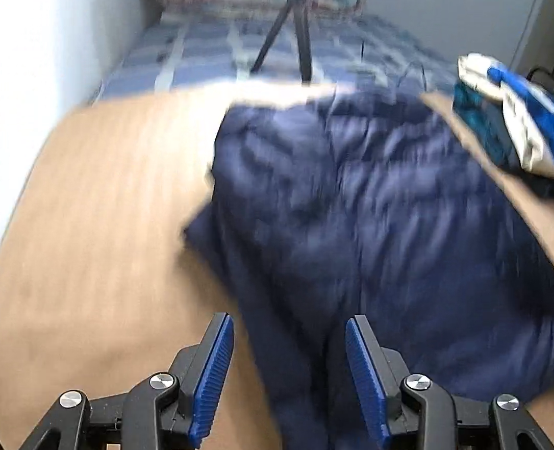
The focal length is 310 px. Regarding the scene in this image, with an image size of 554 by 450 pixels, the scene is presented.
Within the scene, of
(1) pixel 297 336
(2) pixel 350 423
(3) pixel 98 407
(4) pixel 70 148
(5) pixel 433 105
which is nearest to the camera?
(3) pixel 98 407

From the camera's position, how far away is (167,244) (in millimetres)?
269

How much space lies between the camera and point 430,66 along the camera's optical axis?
766 millimetres

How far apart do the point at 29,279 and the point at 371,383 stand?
0.30m

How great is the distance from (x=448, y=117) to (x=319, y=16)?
70.2cm

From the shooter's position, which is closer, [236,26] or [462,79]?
[462,79]

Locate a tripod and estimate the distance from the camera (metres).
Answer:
(303, 34), 0.474 metres

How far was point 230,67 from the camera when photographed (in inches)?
22.58

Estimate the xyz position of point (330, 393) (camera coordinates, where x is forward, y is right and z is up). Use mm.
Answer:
(174, 33, -105)

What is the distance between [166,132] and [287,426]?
1.218 feet

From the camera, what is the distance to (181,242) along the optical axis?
270mm

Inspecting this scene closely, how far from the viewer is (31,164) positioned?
0.32 metres

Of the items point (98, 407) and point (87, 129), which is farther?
point (87, 129)

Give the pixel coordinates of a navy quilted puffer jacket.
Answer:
(389, 235)

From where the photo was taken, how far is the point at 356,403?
0.554 feet

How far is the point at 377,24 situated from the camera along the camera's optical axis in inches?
42.86

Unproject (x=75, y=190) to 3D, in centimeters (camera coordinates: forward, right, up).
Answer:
(30.3, -22.9, 4.2)

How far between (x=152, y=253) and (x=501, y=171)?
50.2 centimetres

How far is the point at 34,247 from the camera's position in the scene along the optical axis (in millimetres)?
246
